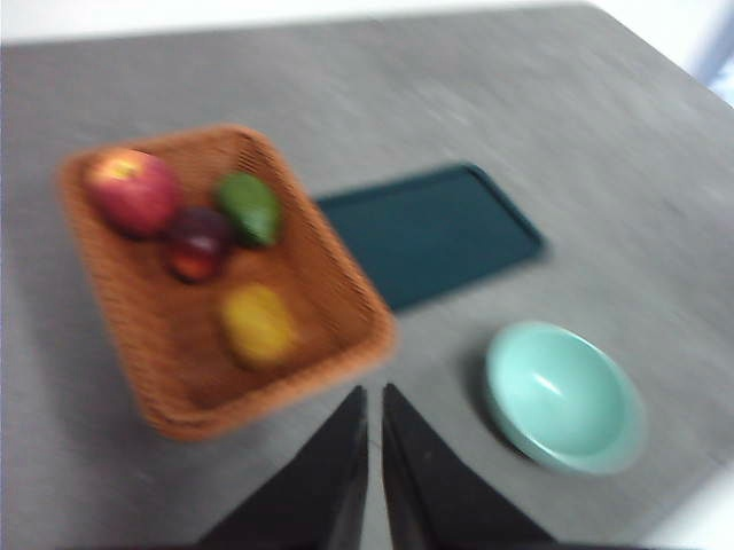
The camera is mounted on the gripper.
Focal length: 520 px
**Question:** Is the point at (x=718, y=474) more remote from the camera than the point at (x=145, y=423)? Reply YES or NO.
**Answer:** YES.

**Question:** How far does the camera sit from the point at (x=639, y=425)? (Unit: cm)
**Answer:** The photo places the point at (x=639, y=425) at a depth of 48.6 cm.

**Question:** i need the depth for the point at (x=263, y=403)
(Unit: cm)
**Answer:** From the lens, the point at (x=263, y=403) is about 36.6 cm away.

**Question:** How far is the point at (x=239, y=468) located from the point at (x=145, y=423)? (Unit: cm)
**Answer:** A straight line from the point at (x=239, y=468) to the point at (x=145, y=423) would be 8.0 cm long.

